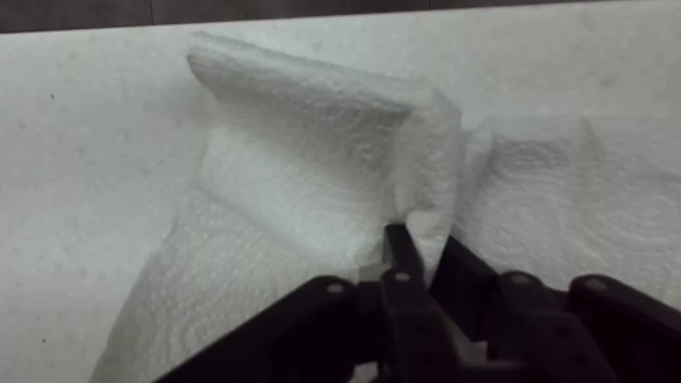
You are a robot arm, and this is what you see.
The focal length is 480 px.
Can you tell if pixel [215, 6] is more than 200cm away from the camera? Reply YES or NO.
NO
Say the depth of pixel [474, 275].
12.9cm
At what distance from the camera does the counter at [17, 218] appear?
19.8cm
